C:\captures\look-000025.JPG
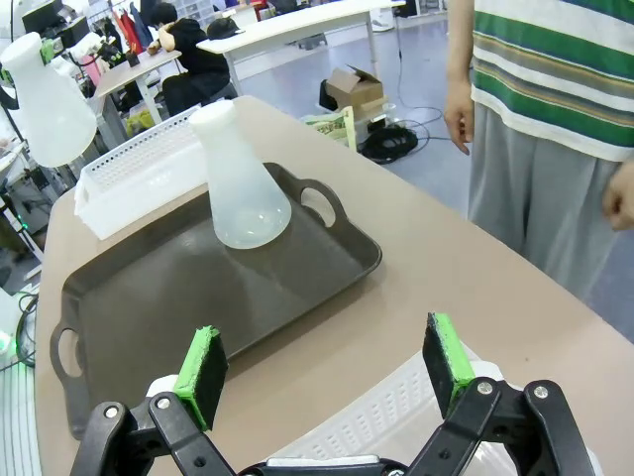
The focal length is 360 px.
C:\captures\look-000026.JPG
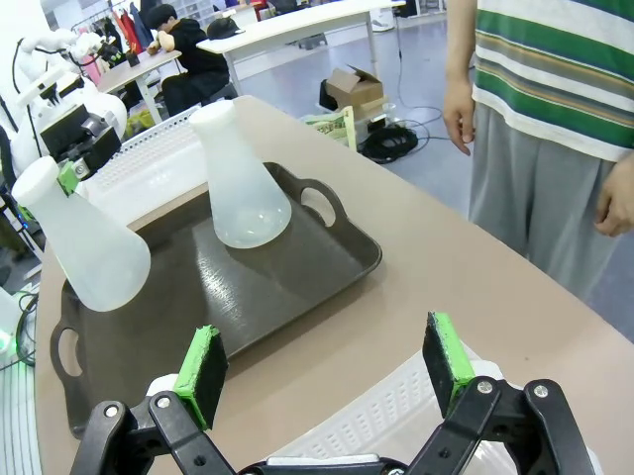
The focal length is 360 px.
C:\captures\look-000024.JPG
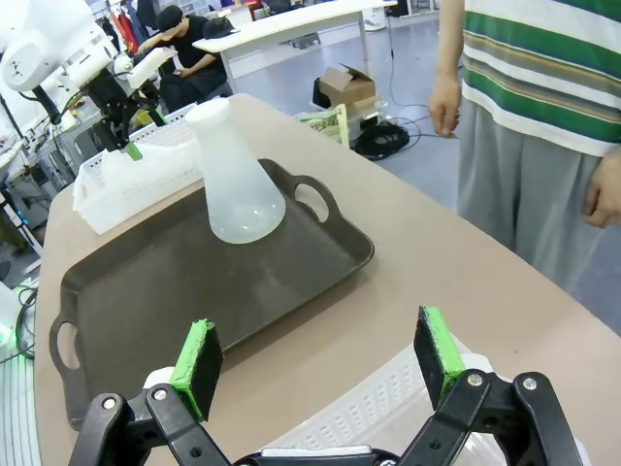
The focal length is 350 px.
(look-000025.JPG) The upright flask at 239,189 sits 0.40 metres from the camera.
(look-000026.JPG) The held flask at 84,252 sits 0.30 metres from the camera.
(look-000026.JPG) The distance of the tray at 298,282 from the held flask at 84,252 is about 0.23 metres.
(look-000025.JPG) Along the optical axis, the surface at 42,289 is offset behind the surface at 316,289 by 0.12 metres.
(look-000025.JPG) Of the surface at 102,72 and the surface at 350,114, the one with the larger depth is the surface at 102,72.
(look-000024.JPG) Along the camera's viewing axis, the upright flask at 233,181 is 0.40 metres out.
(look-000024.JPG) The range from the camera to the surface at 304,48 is 4.17 metres.
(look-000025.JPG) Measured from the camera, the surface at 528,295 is 0.32 metres away.
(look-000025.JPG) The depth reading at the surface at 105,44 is 1.84 metres.
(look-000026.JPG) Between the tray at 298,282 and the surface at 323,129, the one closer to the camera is the tray at 298,282.
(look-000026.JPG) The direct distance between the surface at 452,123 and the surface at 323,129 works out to 1.36 metres.
